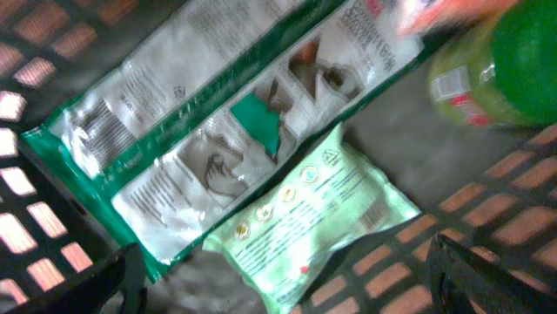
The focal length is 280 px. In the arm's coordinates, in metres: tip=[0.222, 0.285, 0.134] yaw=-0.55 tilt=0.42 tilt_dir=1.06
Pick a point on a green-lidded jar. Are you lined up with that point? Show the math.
Green-lidded jar: at (493, 68)
Spot straight below the gripper: (280, 205)
Gap right in the image ≈ 0.116 m
Gap up in the image ≈ 0.082 m
Image right, in the arm's axes = (cos(yaw), sin(yaw)) = (cos(-0.55), sin(-0.55)) = (0.853, -0.523)
Image up, in the arm's axes = (-sin(yaw), cos(yaw)) = (0.523, 0.853)
Move = gap right × image right + gap up × image up = 0.116 × (0.853, -0.523) + 0.082 × (0.523, 0.853) = (0.142, 0.009) m
Target = tip + move = (0.222, 0.285) + (0.142, 0.009) = (0.364, 0.294) m
Length of the move = √(0.142² + 0.009²) = 0.142 m
Lined up (within 0.02 m)? 0.142 ≥ 0.02, so no
